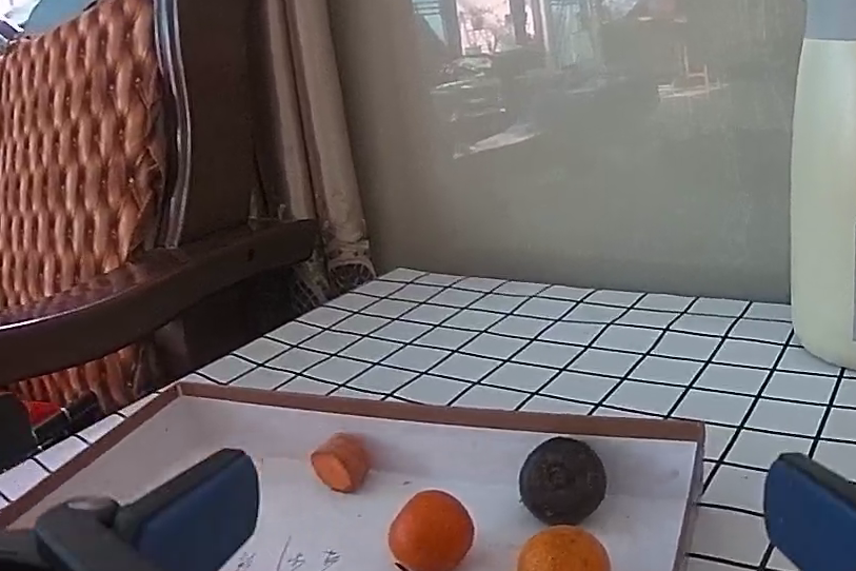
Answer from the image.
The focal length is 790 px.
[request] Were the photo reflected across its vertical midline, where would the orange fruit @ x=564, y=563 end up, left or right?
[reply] left
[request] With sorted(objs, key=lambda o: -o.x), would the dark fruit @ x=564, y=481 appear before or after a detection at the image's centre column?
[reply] before
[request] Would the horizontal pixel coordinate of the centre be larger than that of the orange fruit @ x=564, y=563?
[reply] no
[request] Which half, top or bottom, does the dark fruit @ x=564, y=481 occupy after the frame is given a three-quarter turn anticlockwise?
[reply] bottom
